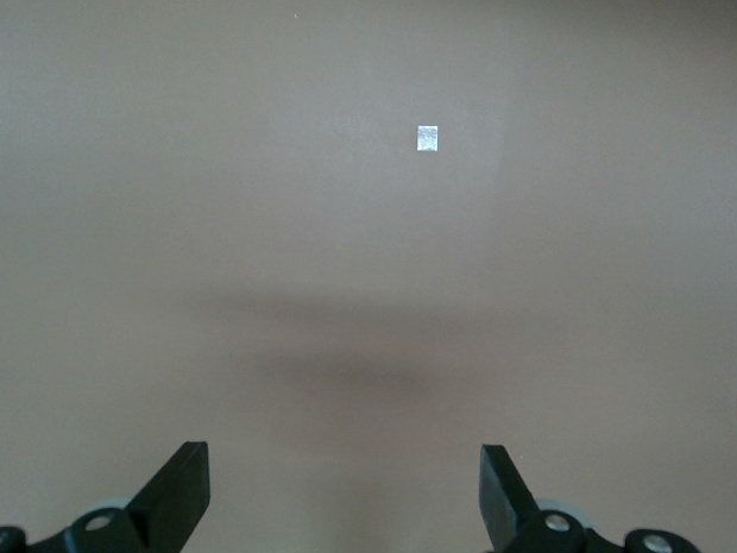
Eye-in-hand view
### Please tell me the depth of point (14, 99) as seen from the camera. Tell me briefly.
It's about 556 mm away.

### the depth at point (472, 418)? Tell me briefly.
Maybe 612 mm.

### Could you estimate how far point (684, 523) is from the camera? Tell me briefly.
632 mm, roughly.

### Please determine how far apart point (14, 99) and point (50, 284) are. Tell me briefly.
Approximately 227 mm.

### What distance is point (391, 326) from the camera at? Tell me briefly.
About 594 mm from the camera.

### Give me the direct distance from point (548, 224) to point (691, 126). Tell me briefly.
I get 205 mm.

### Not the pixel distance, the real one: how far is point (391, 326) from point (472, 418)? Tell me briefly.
167 mm or so.

